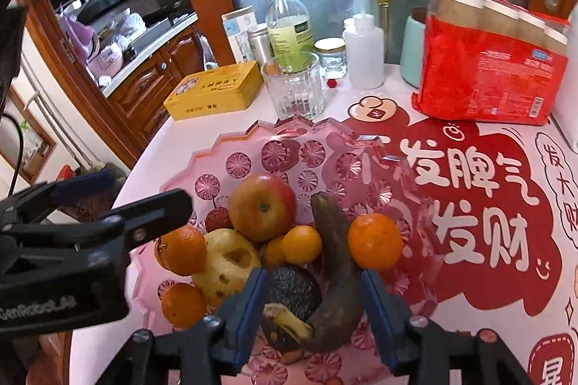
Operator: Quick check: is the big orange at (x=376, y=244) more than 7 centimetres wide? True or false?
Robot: false
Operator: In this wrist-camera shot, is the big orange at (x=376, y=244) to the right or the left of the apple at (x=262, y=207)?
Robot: right
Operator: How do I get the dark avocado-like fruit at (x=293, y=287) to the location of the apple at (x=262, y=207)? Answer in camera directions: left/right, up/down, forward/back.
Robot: left 3.1 centimetres, up 6.0 centimetres and forward 4.0 centimetres
